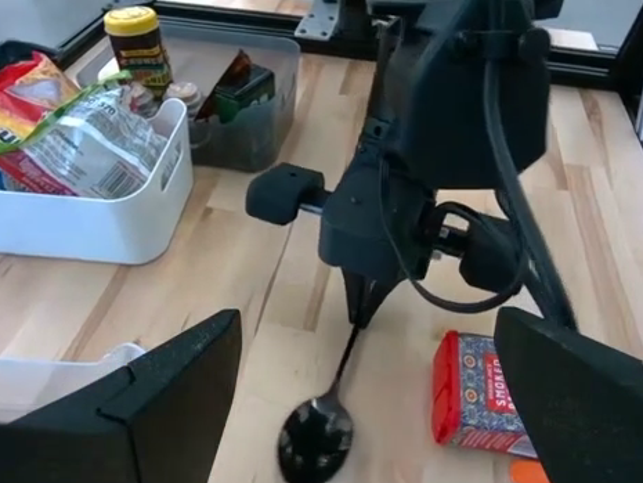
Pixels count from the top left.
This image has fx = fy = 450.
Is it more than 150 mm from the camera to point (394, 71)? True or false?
true
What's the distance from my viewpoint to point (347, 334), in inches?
The camera is 13.5 in from point (347, 334).
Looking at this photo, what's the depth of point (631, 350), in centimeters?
33.7 cm from the camera.
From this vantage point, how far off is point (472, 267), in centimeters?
About 28.0 cm from the camera.
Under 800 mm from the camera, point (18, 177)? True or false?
true
